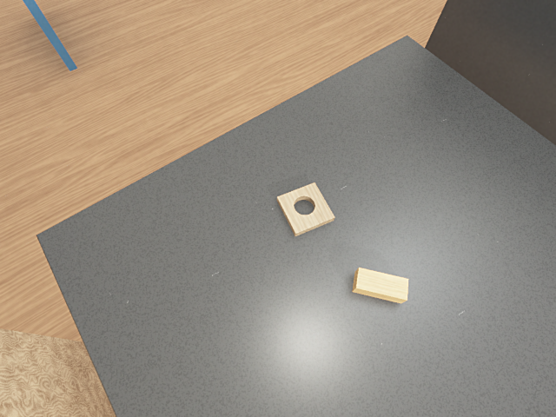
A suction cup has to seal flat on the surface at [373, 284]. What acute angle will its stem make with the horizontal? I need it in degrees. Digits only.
90
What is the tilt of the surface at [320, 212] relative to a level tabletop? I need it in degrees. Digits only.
1
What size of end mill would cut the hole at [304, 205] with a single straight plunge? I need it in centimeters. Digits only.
3.0
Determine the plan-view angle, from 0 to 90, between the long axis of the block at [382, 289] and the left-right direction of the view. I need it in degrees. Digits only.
13
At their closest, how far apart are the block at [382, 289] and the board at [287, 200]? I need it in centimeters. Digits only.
7.7
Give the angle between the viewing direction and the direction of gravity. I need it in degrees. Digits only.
27
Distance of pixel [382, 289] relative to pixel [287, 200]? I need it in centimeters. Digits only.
17.2
